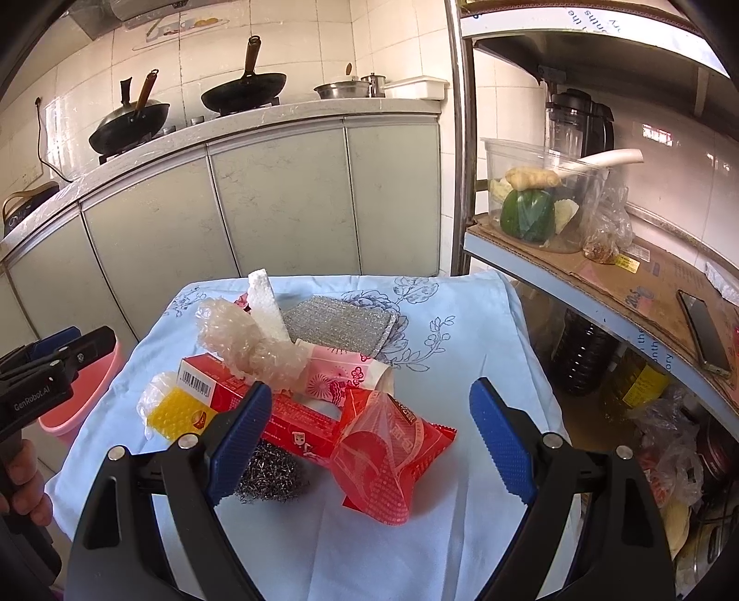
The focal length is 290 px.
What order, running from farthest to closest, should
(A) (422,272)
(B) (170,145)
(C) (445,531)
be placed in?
(A) (422,272) → (B) (170,145) → (C) (445,531)

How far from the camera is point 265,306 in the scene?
24.3 cm

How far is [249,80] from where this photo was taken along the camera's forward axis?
609 millimetres

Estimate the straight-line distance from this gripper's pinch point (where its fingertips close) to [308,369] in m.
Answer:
0.13

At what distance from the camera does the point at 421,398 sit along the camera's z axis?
0.806ft

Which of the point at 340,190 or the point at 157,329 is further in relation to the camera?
the point at 340,190

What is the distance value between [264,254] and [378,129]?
1.707ft

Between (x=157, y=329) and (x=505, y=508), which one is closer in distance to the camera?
(x=505, y=508)

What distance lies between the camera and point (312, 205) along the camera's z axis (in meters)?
0.79

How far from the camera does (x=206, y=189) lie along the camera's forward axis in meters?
0.60

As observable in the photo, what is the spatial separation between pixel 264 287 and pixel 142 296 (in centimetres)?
66.4

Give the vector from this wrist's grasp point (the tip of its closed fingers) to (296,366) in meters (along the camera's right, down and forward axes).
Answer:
(-0.055, 0.008, 0.072)

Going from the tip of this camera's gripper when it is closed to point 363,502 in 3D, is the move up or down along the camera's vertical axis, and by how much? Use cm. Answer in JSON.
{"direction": "down", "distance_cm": 8.3}

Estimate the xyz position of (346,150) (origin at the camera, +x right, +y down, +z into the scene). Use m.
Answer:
(-0.072, -0.460, 0.755)

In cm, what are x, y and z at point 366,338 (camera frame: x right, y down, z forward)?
(-0.5, 3.6, 30.5)

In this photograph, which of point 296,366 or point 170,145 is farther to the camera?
point 170,145

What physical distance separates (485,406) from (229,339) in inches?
6.63

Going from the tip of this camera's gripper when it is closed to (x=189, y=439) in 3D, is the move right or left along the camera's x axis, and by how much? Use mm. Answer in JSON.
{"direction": "left", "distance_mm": 56}

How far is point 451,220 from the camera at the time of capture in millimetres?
1046

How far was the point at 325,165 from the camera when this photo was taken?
749 mm

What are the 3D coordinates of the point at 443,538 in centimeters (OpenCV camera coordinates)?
(4.9, 15.7, 13.8)

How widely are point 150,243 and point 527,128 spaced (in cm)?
107.9

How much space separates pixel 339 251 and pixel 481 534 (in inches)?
34.12

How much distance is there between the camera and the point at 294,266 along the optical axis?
854 mm

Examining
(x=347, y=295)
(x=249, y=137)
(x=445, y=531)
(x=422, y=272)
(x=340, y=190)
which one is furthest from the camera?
(x=422, y=272)

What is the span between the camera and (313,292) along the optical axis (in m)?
0.38

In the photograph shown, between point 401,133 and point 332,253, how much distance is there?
46.7 cm
